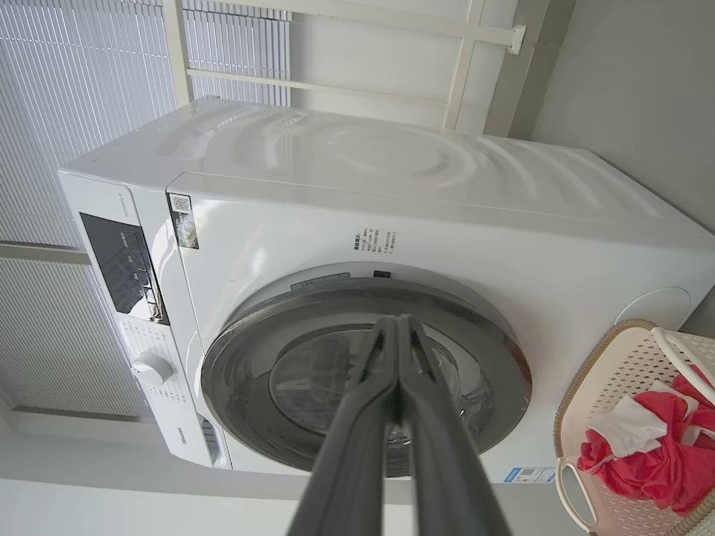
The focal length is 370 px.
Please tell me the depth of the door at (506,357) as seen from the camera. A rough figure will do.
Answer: Roughly 45 centimetres from the viewpoint.
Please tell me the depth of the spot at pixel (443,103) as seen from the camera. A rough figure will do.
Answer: Roughly 116 centimetres from the viewpoint.
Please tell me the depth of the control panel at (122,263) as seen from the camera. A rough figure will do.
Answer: Roughly 48 centimetres from the viewpoint.
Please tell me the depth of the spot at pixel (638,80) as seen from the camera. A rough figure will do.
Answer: Roughly 62 centimetres from the viewpoint.
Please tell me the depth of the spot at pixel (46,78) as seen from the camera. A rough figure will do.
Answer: Roughly 120 centimetres from the viewpoint.
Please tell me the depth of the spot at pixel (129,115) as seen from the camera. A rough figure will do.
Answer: Roughly 126 centimetres from the viewpoint.
